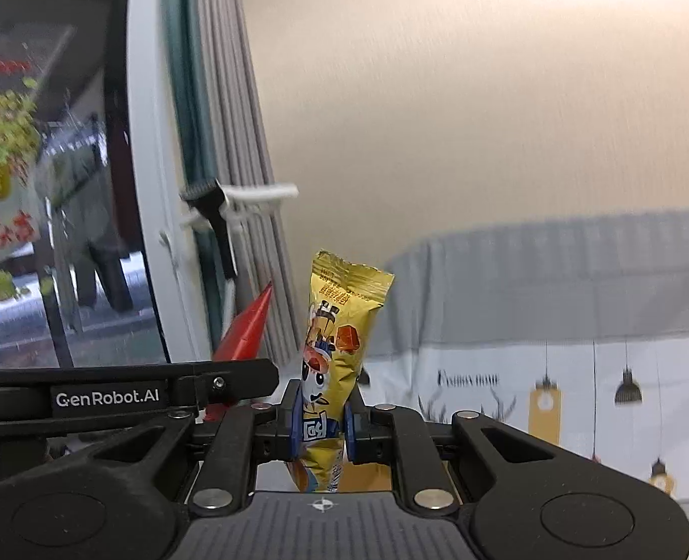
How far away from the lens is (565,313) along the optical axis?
63.2 centimetres

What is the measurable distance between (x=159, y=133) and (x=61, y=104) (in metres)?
0.860

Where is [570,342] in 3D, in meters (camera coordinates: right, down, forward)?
(0.423, 0.109, 0.606)

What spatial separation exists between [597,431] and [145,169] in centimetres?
141.3

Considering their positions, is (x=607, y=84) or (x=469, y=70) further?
(x=469, y=70)

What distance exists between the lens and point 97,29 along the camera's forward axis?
1.195 metres

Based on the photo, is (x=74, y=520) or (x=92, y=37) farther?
(x=92, y=37)

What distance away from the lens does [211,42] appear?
1004 mm

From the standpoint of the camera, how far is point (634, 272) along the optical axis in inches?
22.86

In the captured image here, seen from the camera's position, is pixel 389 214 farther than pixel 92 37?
No

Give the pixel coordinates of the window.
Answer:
[26,191]

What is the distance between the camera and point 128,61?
107.0 centimetres

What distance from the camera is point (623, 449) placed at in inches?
18.05

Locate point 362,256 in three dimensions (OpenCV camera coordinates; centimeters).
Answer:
(5.3, -6.9, 111.5)

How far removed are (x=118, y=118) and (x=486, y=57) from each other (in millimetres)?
1387

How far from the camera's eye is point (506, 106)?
0.822 metres

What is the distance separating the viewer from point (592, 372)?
1.836 feet

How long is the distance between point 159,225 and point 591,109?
1312 millimetres

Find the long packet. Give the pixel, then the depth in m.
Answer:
(333,361), 0.119 m
